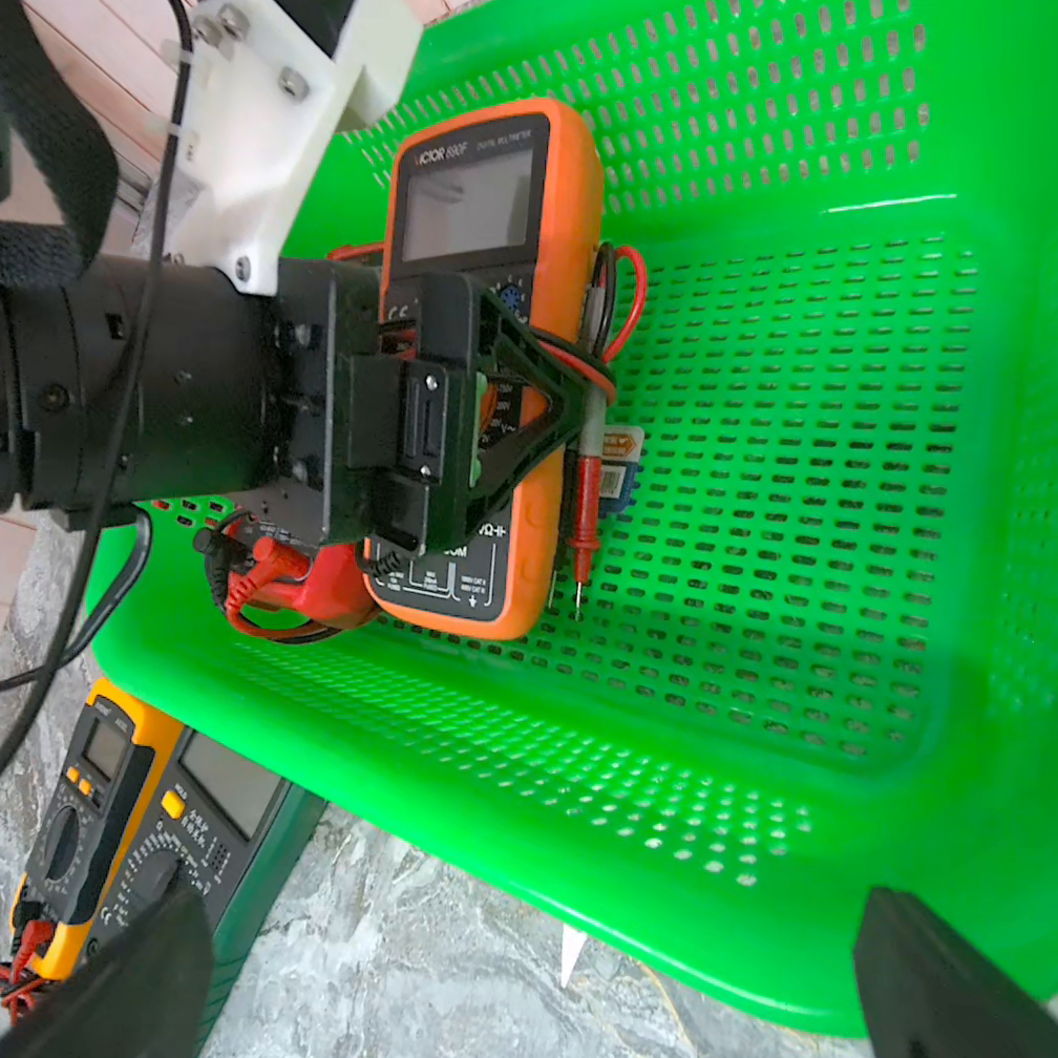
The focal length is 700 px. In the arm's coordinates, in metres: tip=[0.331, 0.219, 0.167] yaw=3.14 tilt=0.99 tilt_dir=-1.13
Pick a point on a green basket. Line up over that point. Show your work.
Green basket: pixel (890, 673)
Where the gripper would land: (704, 909)
Offset right in the image: about 0.031 m
Offset up in the image: about 0.057 m
Image right, in the arm's axes = (cos(yaw), sin(yaw)) = (cos(3.14), sin(3.14)) = (-1.000, 0.002)
Image up, in the arm's axes = (-sin(yaw), cos(yaw)) = (-0.002, -1.000)
Move = offset right * image right + offset up * image up = 0.031 * (-1.000, 0.002) + 0.057 * (-0.002, -1.000) = (-0.031, -0.057) m
Target = tip + move = (0.331, 0.219) + (-0.031, -0.057) = (0.300, 0.162) m
Distance to move = sqrt((-0.031)^2 + (-0.057)^2) = 0.065 m
Lined up already (within 0.02 m)? 0.065 >= 0.02, so no
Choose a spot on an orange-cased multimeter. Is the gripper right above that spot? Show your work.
Orange-cased multimeter: pixel (499, 184)
Where the gripper would land: (704, 909)
Offset right in the image: about -0.057 m
Offset up in the image: about 0.214 m
Image right, in the arm's axes = (cos(yaw), sin(yaw)) = (cos(3.14), sin(3.14)) = (-1.000, 0.002)
Image up, in the arm's axes = (-sin(yaw), cos(yaw)) = (-0.002, -1.000)
Move = offset right * image right + offset up * image up = -0.057 * (-1.000, 0.002) + 0.214 * (-0.002, -1.000) = (0.057, -0.214) m
Target = tip + move = (0.331, 0.219) + (0.057, -0.214) = (0.388, 0.005) m
Distance to move = sqrt(0.057^2 + (-0.214)^2) = 0.221 m
Lined up (within 0.02 m)? 0.221 >= 0.02, so no
